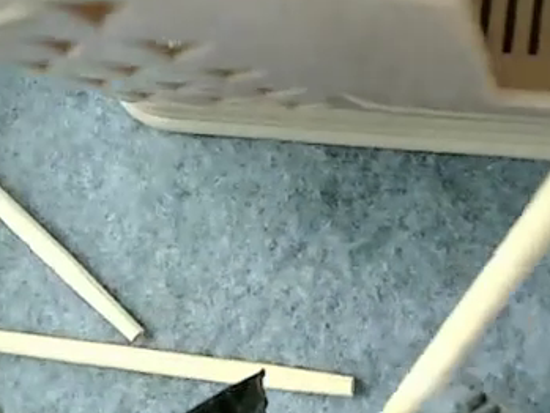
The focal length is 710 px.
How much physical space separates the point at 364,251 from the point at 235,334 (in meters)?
0.036

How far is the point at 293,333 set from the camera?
15.8cm

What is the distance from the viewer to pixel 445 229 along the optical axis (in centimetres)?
14.6

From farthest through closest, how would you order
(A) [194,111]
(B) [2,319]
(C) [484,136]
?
(B) [2,319]
(A) [194,111]
(C) [484,136]

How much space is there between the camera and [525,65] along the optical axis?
138 mm

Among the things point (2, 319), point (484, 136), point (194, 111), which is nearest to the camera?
point (484, 136)

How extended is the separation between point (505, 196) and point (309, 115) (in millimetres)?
44

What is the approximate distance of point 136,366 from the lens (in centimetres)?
17.1

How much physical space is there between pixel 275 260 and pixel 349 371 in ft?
0.097

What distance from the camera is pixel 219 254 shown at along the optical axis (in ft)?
0.539

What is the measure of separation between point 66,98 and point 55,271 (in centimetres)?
4.3

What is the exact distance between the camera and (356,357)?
0.153 m

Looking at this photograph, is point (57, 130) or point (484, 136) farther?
point (57, 130)

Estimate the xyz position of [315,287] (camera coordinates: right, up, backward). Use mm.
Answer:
(9, -18, -156)

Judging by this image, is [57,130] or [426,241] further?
[57,130]

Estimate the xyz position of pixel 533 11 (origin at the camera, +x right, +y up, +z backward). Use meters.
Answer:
(0.049, 0.037, -0.137)

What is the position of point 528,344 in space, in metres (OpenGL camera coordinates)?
(0.051, -0.028, -0.140)

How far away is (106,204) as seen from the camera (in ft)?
0.575

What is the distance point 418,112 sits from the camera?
0.145 metres

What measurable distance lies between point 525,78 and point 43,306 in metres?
0.126

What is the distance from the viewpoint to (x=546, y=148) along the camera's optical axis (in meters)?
0.138

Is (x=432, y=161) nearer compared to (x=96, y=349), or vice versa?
(x=432, y=161)
